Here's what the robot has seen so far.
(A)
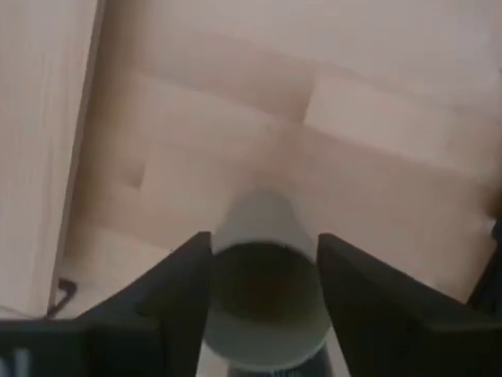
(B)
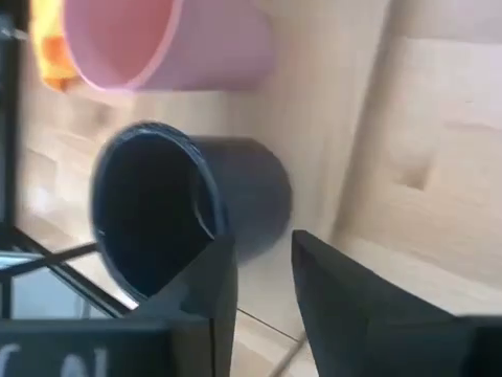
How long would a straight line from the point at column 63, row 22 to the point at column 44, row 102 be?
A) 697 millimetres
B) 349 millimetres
B)
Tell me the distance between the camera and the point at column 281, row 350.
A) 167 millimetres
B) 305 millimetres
B)
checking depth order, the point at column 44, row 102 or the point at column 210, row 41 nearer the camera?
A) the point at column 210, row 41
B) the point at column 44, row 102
A)
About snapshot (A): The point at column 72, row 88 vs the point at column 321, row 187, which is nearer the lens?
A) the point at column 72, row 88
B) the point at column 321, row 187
A)
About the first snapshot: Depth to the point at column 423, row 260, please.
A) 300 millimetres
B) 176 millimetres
A)
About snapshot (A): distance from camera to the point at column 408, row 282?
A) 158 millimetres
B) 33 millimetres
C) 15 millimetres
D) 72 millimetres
D)
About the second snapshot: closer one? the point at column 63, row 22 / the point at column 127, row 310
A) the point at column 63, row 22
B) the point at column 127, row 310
A)
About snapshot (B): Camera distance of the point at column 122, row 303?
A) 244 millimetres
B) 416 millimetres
B)
